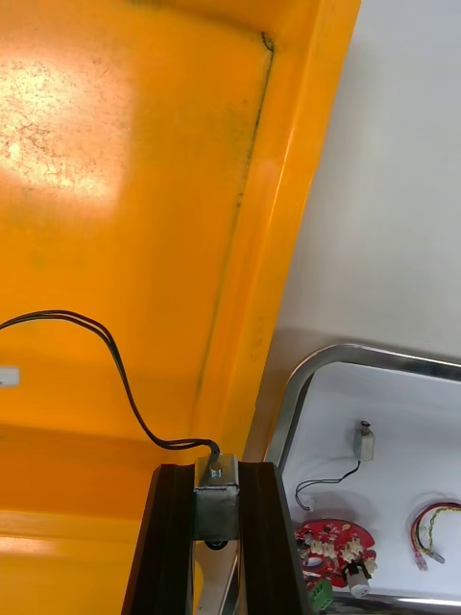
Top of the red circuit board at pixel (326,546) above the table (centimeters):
1.9
